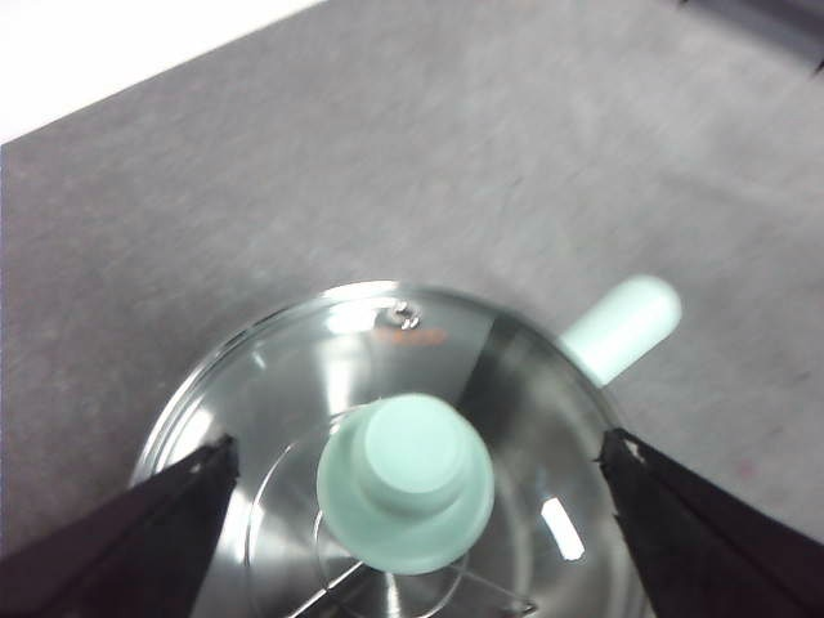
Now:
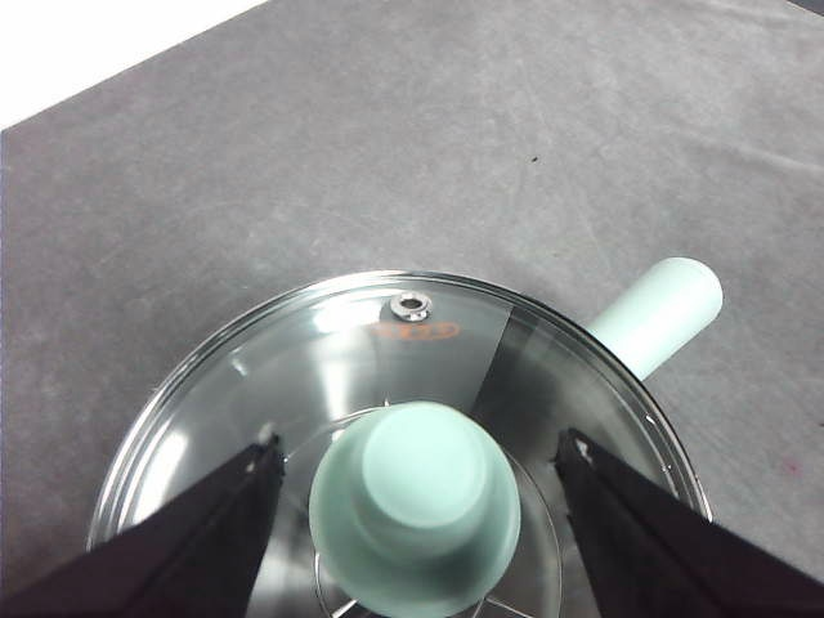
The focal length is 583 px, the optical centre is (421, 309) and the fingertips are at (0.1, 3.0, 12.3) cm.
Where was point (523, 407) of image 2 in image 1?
[501, 403]
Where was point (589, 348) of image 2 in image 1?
[563, 356]
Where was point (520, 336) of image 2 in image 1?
[501, 343]
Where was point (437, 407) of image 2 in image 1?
[427, 398]
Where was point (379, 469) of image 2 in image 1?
[378, 446]
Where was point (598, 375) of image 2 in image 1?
[571, 380]
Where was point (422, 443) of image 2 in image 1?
[414, 426]
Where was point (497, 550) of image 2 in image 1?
[474, 514]
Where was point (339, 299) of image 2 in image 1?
[340, 308]
